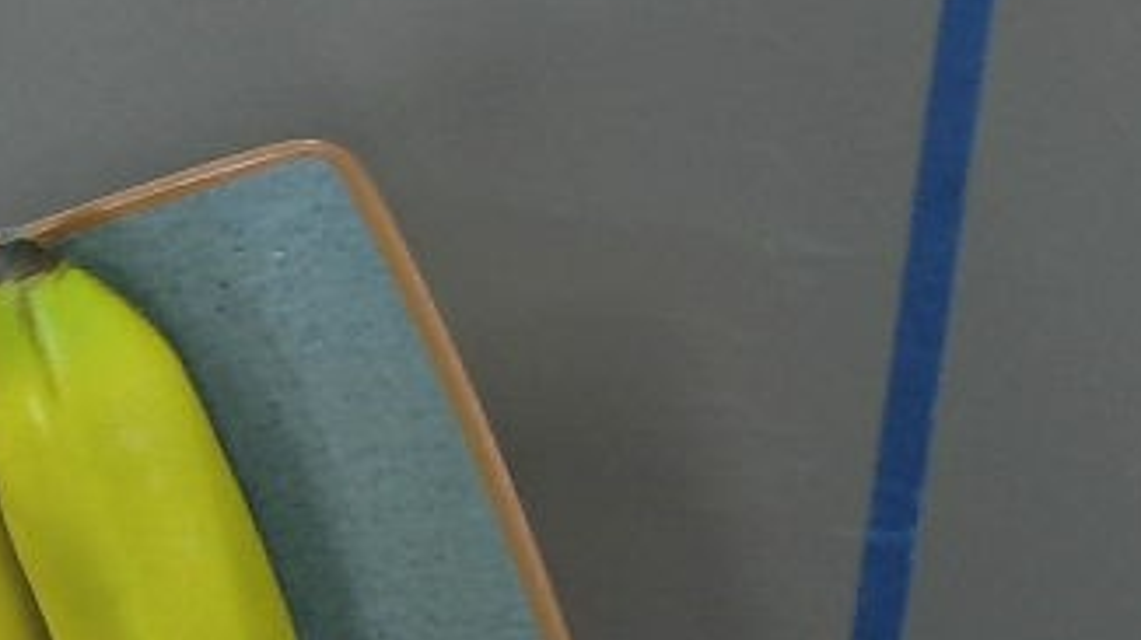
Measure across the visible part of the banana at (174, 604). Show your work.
Actual size ≈ 4.1 cm
Edge pixels: (51, 632), (276, 582)
Size in the image = sqrt((276 - 51)^2 + (632 - 582)^2) = 230 px
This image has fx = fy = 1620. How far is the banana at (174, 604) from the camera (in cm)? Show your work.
Depth = focal length * actual size / size in the image = 1620 * 4.1 / 230 = 28.9 cm
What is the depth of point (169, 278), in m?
0.30
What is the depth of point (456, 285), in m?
0.35
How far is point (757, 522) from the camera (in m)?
0.34
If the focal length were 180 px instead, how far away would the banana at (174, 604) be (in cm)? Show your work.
Depth = focal length * actual size / size in the image = 180 * 4.1 / 230 = 3.2 cm
